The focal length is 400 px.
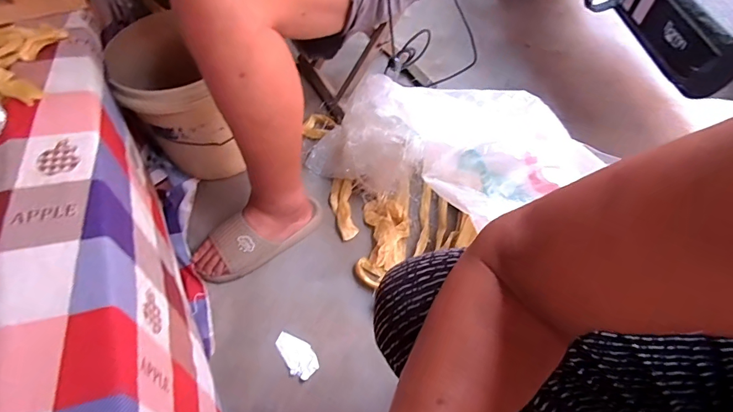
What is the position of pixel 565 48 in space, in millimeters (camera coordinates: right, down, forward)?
(564, -448, 1146)

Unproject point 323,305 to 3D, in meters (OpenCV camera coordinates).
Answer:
(-0.077, 0.178, 0.724)

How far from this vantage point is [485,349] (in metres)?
0.235

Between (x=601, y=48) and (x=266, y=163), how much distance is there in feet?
3.450

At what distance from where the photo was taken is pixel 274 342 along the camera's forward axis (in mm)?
700

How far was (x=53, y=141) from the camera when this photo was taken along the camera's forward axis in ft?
1.520

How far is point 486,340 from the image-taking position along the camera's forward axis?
0.236 m

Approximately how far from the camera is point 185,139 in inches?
30.44

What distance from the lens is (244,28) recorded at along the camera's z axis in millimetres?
480

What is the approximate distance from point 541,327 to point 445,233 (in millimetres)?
542

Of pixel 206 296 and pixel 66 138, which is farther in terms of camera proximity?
pixel 206 296

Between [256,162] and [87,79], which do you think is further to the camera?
[256,162]

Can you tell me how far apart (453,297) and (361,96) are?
650mm

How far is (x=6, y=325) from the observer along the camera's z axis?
349 millimetres

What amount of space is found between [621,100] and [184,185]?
1080 mm

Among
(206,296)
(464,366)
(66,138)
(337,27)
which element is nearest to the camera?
(464,366)

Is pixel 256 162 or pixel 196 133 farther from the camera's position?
pixel 196 133

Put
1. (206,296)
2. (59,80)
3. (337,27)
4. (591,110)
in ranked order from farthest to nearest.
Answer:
(591,110) → (206,296) → (337,27) → (59,80)

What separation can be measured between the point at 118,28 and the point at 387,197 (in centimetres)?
62.7

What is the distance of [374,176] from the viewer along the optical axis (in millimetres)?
789

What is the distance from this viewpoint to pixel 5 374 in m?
0.329

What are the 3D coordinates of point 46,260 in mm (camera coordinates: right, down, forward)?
(-303, 52, 383)

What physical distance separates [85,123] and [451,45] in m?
0.963
